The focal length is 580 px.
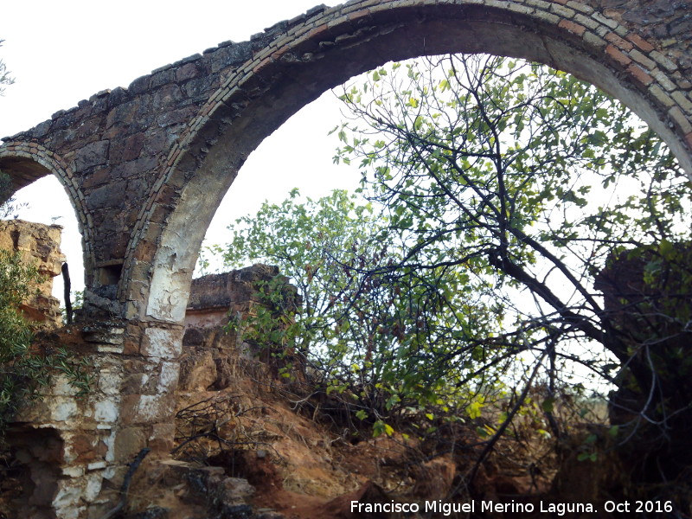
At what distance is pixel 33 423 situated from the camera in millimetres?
4160

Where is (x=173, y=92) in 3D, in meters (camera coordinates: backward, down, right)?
(-5.24, -1.49, -1.55)

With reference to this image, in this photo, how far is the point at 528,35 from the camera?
12.3 ft

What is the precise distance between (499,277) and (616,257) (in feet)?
2.40

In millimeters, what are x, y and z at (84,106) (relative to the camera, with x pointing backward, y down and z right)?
(-5812, -1519, -2603)

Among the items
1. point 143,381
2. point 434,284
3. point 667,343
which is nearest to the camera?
point 667,343

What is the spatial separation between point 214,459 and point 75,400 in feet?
4.50

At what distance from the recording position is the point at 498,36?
3961 millimetres

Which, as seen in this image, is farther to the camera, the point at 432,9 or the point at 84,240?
the point at 84,240

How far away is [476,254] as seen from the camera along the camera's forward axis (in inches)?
143

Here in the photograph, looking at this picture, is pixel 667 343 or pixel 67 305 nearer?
pixel 667 343

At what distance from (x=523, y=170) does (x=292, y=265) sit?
6192 millimetres

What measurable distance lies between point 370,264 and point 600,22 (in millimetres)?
3432

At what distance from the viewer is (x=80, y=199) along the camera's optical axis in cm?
540

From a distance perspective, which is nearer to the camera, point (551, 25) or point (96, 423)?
point (551, 25)

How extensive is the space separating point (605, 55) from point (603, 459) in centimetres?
223

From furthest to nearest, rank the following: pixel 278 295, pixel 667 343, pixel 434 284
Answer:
pixel 278 295 > pixel 434 284 > pixel 667 343

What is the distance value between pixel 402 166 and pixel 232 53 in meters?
1.92

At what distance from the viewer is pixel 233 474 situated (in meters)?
4.96

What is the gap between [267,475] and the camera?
4906mm

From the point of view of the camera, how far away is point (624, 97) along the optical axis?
3.44 m

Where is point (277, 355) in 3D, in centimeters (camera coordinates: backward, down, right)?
(-623, 102, -73)

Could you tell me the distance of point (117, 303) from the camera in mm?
4781
